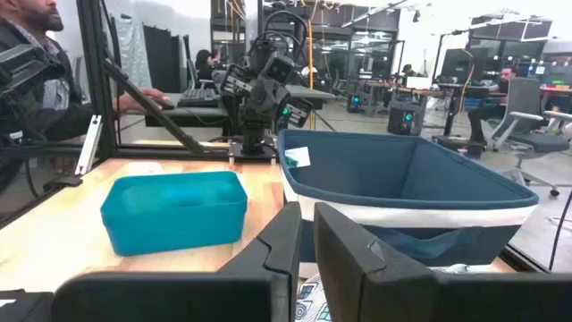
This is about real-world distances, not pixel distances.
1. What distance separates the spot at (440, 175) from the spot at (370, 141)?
5.5in
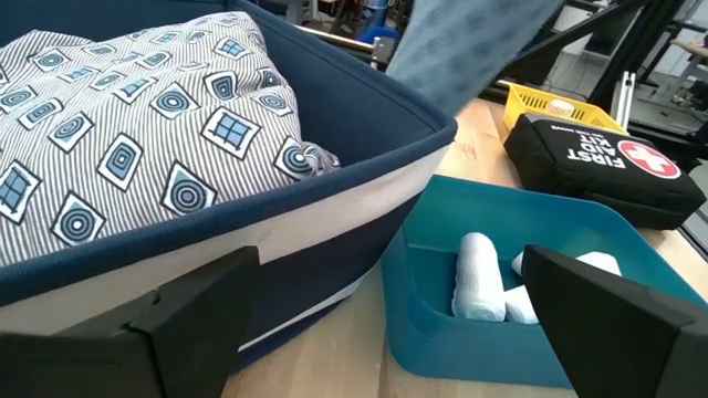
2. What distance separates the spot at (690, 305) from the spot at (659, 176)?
15.8in
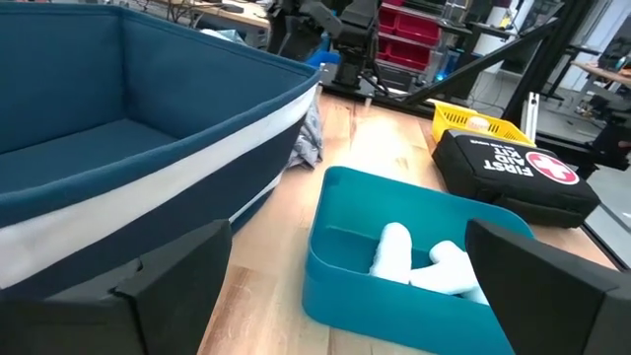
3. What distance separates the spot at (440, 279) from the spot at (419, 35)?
153.4in
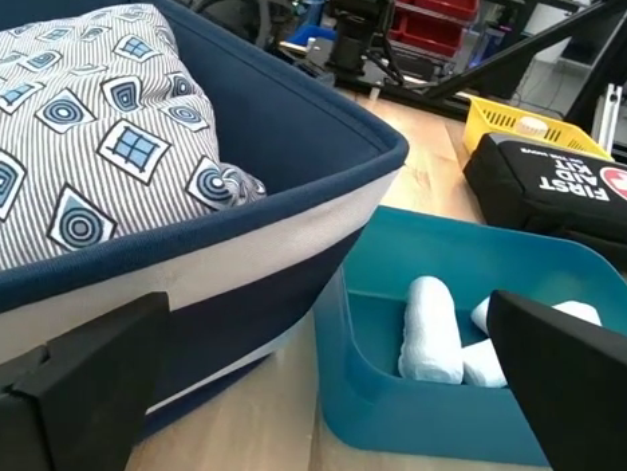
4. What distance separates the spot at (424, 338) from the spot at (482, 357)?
1.3in
